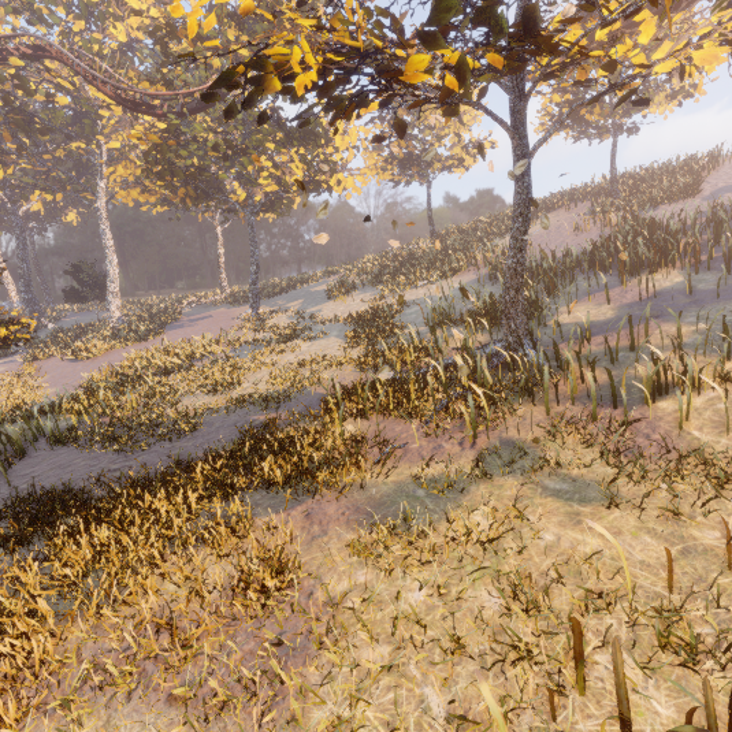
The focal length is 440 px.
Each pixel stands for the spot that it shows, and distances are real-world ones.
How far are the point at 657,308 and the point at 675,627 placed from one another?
10719mm

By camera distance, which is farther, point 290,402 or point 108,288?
point 108,288

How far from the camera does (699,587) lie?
4.74 m

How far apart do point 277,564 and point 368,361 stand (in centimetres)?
872

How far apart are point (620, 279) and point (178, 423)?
15941mm

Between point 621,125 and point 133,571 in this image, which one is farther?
point 621,125

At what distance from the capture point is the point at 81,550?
688 cm

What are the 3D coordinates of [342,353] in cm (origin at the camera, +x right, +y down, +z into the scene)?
(-95, -44, 1717)

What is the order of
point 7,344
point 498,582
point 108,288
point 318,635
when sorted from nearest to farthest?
1. point 318,635
2. point 498,582
3. point 7,344
4. point 108,288

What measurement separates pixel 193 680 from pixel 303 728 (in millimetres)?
1819

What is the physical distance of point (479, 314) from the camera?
1684 centimetres

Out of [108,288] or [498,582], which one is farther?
[108,288]

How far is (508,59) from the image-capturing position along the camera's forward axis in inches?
280

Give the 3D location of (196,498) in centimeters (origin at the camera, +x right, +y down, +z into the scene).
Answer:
(-343, 269, 860)

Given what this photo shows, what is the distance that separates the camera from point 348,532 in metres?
6.74

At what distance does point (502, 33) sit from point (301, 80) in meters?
3.05

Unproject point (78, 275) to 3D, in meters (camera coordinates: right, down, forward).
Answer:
(-28.73, -8.90, 43.12)

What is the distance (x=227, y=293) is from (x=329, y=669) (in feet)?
148

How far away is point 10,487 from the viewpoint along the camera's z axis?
1064 centimetres

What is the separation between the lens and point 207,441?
11.4 metres

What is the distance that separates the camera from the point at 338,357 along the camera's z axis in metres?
16.0

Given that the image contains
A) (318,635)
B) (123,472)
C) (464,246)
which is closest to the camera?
(318,635)

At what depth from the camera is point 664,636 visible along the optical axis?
4.16 metres
